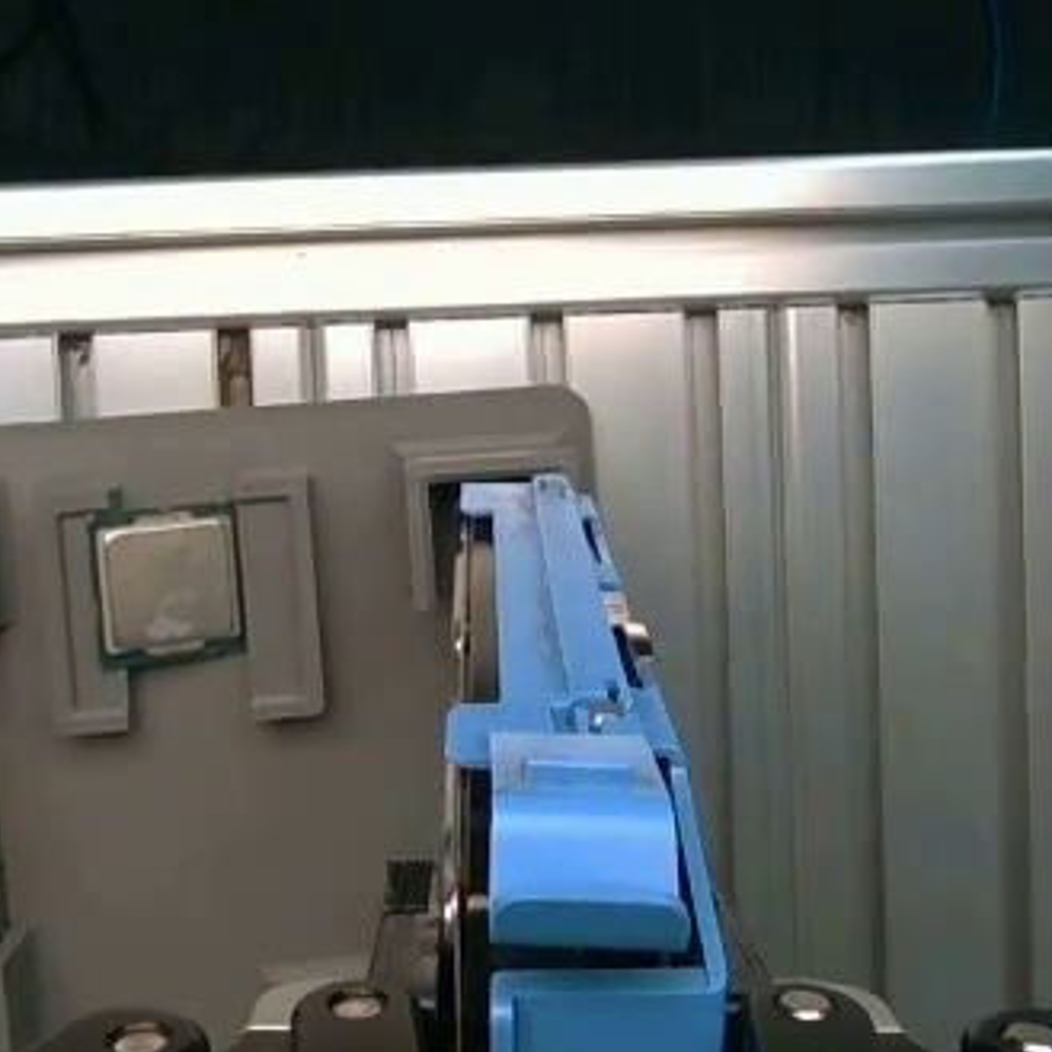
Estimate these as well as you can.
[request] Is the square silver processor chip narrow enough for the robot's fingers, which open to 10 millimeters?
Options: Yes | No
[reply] No
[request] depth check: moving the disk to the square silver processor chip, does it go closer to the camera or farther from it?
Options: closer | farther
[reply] farther
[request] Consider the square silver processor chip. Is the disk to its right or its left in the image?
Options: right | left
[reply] right
